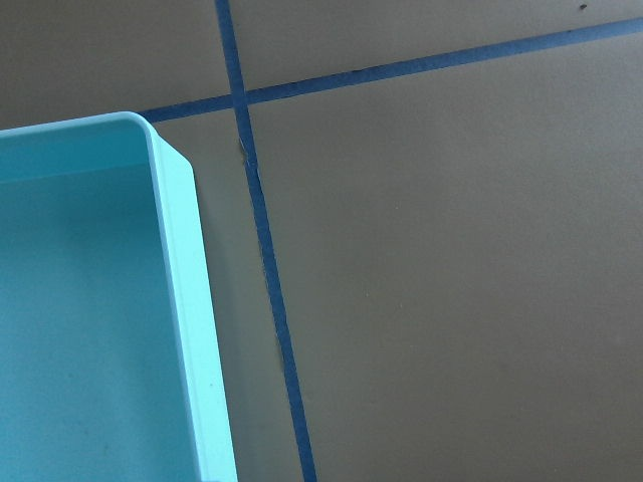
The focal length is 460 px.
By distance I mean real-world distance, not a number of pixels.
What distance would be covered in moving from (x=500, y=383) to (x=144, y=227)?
11.59 inches

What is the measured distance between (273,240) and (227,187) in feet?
0.173

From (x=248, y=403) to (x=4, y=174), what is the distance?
0.793ft

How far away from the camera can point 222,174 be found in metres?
0.348

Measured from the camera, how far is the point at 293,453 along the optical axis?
35.7 cm

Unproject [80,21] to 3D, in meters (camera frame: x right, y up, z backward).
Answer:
(-0.180, 0.162, -0.344)

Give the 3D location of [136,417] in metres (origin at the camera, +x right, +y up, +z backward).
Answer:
(-0.143, -0.136, -0.355)

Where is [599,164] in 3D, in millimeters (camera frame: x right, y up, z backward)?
(206, 56, -346)

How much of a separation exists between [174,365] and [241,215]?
125 mm

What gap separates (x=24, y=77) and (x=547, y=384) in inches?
17.99

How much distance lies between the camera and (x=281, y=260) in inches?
13.82

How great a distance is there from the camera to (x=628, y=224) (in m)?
0.348

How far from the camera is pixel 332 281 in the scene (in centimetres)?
35.1

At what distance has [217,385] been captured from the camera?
1.077 feet

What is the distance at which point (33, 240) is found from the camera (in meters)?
0.350

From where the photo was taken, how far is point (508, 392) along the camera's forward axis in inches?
13.93

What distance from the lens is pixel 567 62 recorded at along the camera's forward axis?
0.343 metres
